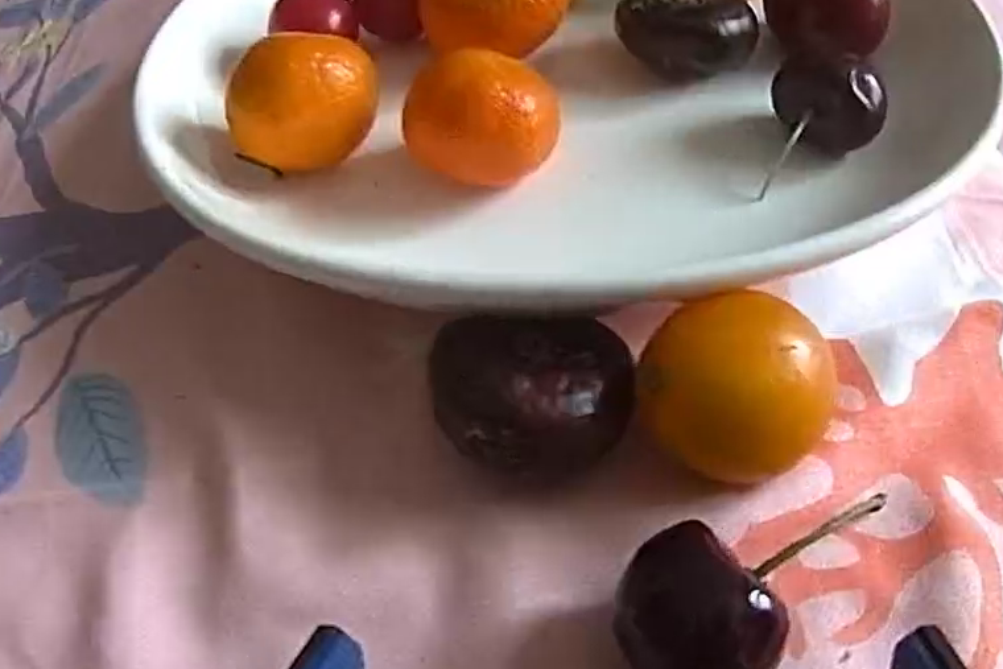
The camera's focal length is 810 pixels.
Q: Which side of the orange fruit located at (738, 375) do I nudge, right or left, so it ends up closer to the middle of the image?
1: right
2: left
A: 1
Q: Trimming the picture from its left side, which would disappear sooner: the orange fruit located at (738, 375) or the small orange mandarin located at (297, 89)?
1: the orange fruit
2: the small orange mandarin
A: 2
Q: Suppose you tipped the photo onto its side so its top edge faced right. Which of the orange fruit located at (738, 375) or the small orange mandarin located at (297, 89) would sit nearer the right edge?
1: the small orange mandarin
2: the orange fruit
A: 1
